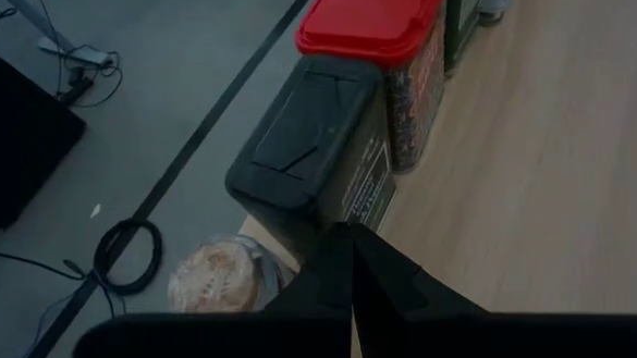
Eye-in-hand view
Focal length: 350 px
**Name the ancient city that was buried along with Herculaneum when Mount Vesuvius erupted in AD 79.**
The city of Pompeii was buried in that eruption.

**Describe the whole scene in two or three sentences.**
A row of containers stands along the edge of a light wooden surface, including a dark one and one with a red lid, with a round item in clear wrapping nearby. Below is a grey floor with a dark line across it and some black cables. Dark gripper parts show at the bottom of the view.

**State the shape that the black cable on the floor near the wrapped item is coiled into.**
A loop or ring

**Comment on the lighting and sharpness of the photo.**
Dim and slightly blurry

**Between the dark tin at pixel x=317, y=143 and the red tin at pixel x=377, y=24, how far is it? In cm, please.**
5.0 cm

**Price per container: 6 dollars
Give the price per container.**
6 dollars

